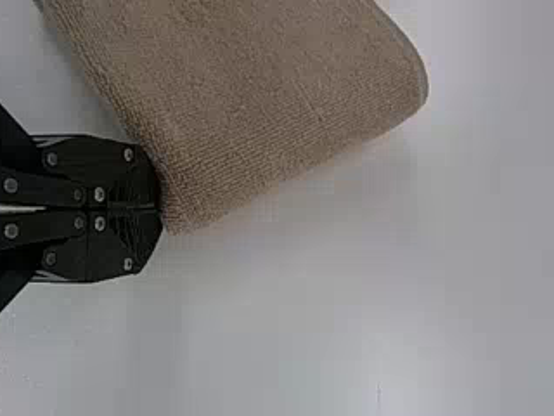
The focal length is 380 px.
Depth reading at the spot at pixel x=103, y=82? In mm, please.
About 199 millimeters.
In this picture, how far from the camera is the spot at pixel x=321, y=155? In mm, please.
About 227 millimeters.
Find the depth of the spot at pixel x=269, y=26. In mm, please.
About 229 millimeters.
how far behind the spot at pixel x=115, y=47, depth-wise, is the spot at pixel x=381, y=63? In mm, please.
About 38 millimeters.
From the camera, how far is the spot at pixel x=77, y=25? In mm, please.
About 204 millimeters.
